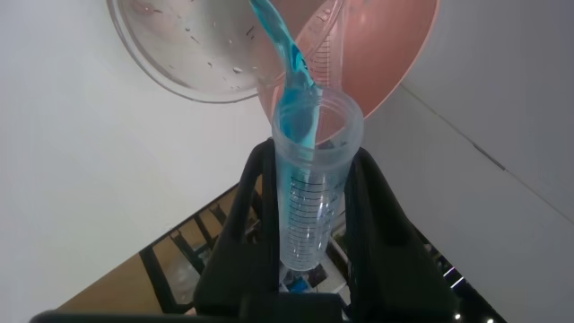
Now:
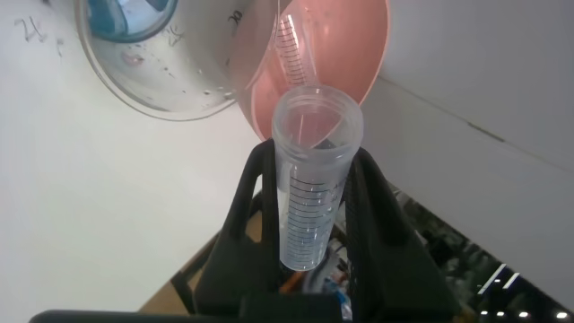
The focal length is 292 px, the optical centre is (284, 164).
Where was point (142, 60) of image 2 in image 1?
[157, 12]
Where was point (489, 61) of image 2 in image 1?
[515, 88]
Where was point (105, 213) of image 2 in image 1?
[87, 175]
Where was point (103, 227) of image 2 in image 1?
[82, 189]
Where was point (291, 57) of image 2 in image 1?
[321, 43]
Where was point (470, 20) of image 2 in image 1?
[509, 42]
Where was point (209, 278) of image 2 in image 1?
on the gripper
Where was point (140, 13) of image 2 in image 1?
out of view
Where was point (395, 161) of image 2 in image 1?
[388, 166]
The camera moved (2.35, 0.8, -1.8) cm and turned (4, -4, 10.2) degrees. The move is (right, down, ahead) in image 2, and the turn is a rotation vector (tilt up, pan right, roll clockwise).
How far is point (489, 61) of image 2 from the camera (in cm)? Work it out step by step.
Match in image 1: (515, 88)
Lens distortion: small
Without the rotation = (515, 88) rotated by (-4, 4, -10.2) degrees = (528, 63)
Parallax in x = 528 - 489 = 39 px
Pixels from centre = 528 - 284 = 244 px
Depth = (focal length * move right - pixels from centre * move ahead) / parallax = (292 * 2.35 - 244 * (-1.8)) / 39 = (686.2 - (-439.2)) / 39 = 1125.4 / 39 = 28.9 cm
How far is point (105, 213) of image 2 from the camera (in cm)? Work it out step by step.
Match in image 1: (87, 175)
Lens distortion: small
Without the rotation = (87, 175) rotated by (-4, 4, -10.2) degrees = (120, 226)
Parallax in x = 120 - 105 = 15 px
Pixels from centre = 120 - 284 = -164 px
Depth = (focal length * move right - pixels from centre * move ahead) / parallax = (292 * 2.35 - (-164) * (-1.8)) / 15 = (686.2 - 295.2) / 15 = 391 / 15 = 26.1 cm
